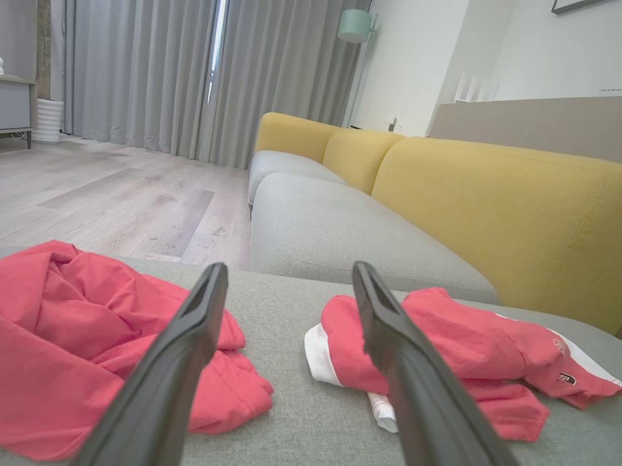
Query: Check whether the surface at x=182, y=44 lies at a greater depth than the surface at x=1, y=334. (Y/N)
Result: Y.
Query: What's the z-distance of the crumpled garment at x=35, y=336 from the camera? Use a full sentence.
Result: The photo places the crumpled garment at x=35, y=336 at a depth of 0.165 m.
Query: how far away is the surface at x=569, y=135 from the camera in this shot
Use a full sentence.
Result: Measured from the camera, the surface at x=569, y=135 is 1.090 m away.
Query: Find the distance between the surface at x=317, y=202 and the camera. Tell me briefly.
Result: The surface at x=317, y=202 sits 1.040 m from the camera.
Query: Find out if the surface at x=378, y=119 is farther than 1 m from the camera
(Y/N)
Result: Y.
